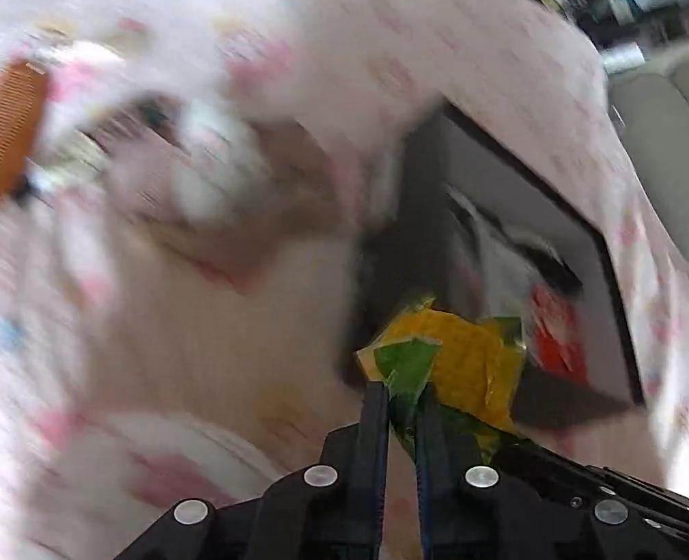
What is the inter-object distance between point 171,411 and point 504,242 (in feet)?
1.14

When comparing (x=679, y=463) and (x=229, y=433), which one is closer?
(x=229, y=433)

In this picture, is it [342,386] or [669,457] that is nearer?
[342,386]

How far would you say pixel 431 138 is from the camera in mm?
334

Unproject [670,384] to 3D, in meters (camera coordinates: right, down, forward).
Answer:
(0.472, 0.152, 0.463)

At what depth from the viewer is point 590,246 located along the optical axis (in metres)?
0.46

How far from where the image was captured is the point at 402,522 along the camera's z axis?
274 millimetres

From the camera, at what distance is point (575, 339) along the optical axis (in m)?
0.42

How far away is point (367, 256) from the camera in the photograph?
34.1cm

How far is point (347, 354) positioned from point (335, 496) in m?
0.23

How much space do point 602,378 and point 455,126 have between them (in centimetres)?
31.5

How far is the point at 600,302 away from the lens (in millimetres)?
429

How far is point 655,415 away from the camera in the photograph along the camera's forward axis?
43.9 centimetres

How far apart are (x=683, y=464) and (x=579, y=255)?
0.37m

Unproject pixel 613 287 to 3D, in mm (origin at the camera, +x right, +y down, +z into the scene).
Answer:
(316, 7, 423)

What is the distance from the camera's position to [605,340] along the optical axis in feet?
1.34

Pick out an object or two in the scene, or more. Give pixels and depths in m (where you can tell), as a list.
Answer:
- pink bedspread (57,320)
- orange comb (3,143)
- dark open box (508,266): 0.400 m

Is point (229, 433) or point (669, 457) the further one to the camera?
point (669, 457)
